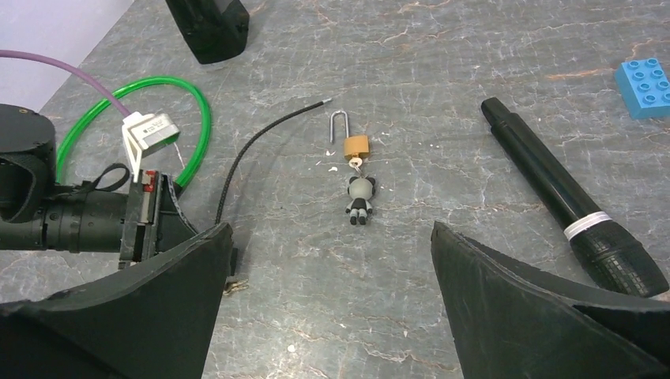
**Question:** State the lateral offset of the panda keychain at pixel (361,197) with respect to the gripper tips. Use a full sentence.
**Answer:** The left/right displacement of the panda keychain at pixel (361,197) relative to the tool tip is 3.2 cm right.

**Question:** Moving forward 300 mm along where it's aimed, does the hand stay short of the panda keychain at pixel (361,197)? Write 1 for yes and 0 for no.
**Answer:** 0

